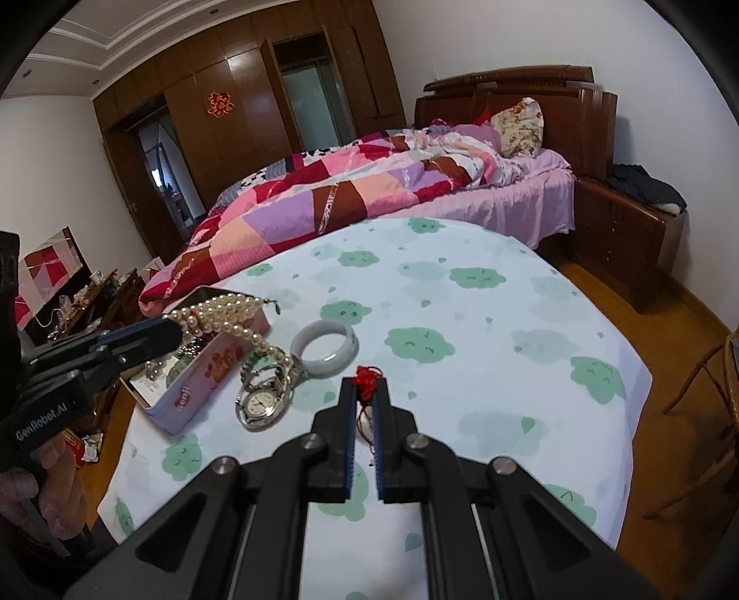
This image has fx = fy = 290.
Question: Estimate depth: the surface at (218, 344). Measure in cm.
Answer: Around 29.1 cm.

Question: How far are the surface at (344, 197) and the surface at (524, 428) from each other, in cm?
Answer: Around 92.3 cm.

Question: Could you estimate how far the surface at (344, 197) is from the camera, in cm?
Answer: Around 93.0 cm.

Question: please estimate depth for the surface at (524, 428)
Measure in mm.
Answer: Around 170 mm.

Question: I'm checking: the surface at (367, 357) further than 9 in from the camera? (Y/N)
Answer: Y.

